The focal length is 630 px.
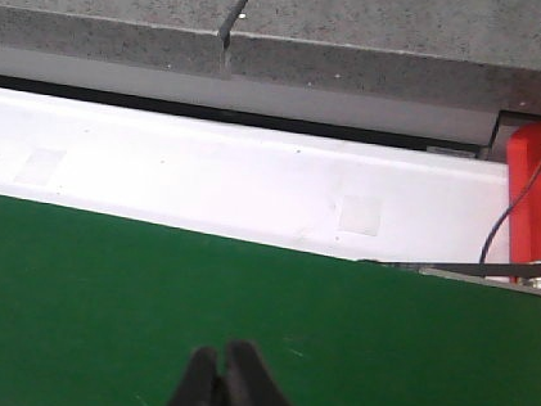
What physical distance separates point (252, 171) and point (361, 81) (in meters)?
0.113

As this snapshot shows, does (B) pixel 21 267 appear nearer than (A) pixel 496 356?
No

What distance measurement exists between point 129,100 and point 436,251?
0.326m

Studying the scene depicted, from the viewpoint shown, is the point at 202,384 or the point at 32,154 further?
the point at 32,154

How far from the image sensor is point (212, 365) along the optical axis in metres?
0.101

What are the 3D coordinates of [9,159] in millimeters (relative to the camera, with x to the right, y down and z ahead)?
(-230, -38, 545)

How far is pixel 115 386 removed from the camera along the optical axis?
1.034 feet

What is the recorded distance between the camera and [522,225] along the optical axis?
448mm

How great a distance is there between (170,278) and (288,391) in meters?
0.097

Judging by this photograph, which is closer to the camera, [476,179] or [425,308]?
[425,308]

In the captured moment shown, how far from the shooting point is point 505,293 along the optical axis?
14.09 inches

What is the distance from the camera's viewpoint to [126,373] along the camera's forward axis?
0.320m

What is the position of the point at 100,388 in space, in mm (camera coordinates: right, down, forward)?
(-86, 94, 314)

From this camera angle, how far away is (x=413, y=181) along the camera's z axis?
1.727 ft

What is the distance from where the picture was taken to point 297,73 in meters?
0.518

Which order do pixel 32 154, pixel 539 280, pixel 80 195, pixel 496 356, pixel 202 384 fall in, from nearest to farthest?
pixel 202 384 → pixel 496 356 → pixel 539 280 → pixel 80 195 → pixel 32 154

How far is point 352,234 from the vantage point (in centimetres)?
48.5

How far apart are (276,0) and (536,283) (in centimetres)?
31.3

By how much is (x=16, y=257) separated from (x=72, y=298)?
52 mm

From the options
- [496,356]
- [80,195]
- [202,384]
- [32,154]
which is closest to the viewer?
[202,384]

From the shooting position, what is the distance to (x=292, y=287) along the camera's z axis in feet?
1.179

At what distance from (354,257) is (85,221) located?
0.641ft

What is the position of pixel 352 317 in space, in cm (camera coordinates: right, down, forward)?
(4.4, 6.2, 34.5)
